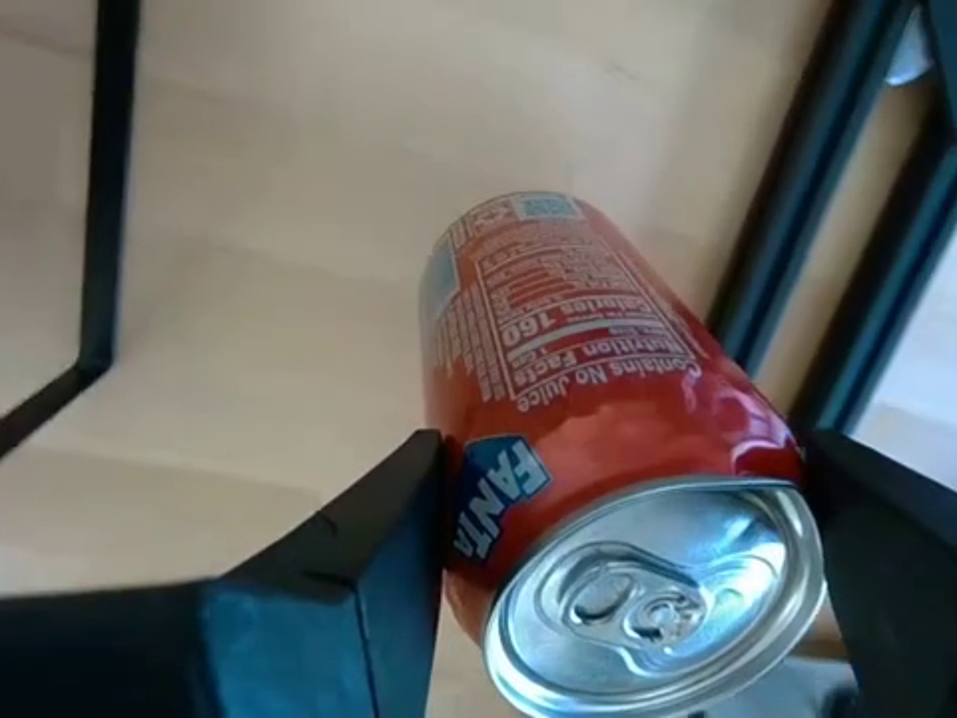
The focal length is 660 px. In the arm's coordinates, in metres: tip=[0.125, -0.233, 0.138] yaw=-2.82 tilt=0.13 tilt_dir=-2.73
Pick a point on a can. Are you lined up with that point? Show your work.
Can: at (637, 585)
Where the gripper would land: (626, 469)
Gap right in the image ≈ -0.002 m
Gap up in the image ≈ -0.007 m
Image right, in the arm's axes = (cos(yaw), sin(yaw)) = (cos(-2.82), sin(-2.82)) = (-0.949, -0.316)
Image up, in the arm's axes = (-sin(yaw), cos(yaw)) = (0.316, -0.949)
Move = gap right * image right + gap up * image up = -0.002 * (-0.949, -0.316) + (-0.007) * (0.316, -0.949) = (0.000, 0.007) m
Target = tip + move = (0.125, -0.233) + (0.000, 0.007) = (0.125, -0.226) m
Distance to move = sqrt(0.000^2 + 0.007^2) = 0.007 m
Lined up (within 0.02 m)? 0.007 < 0.02, so yes
